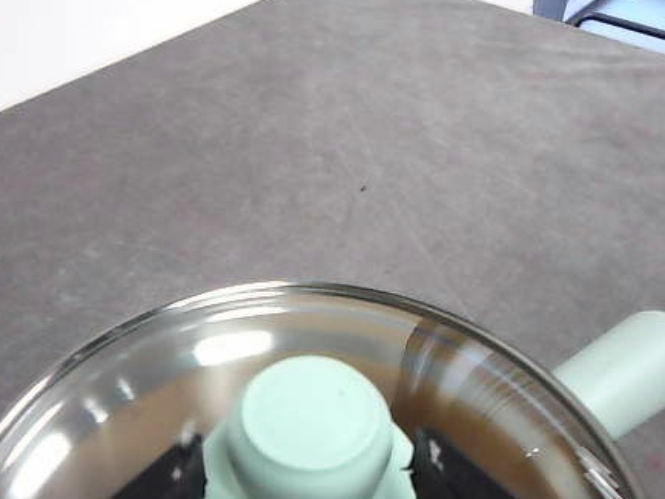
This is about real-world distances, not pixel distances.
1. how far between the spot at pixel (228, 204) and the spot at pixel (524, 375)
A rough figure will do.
Roughly 32 centimeters.
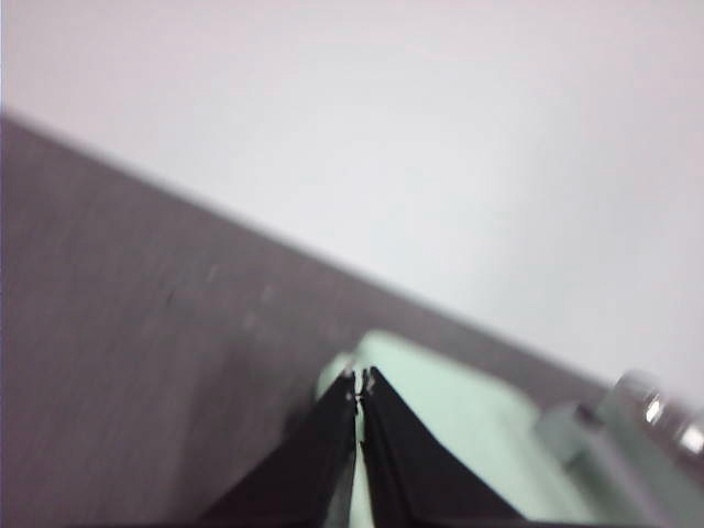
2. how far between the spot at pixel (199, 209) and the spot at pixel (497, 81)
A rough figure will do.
Roughly 45 centimeters.
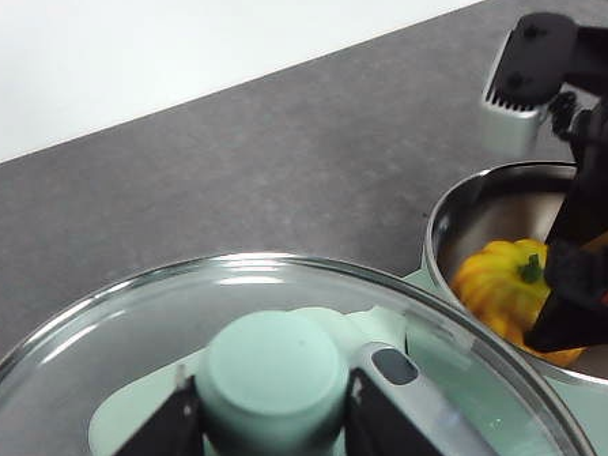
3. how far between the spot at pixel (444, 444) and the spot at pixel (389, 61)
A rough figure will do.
Roughly 63 centimeters.
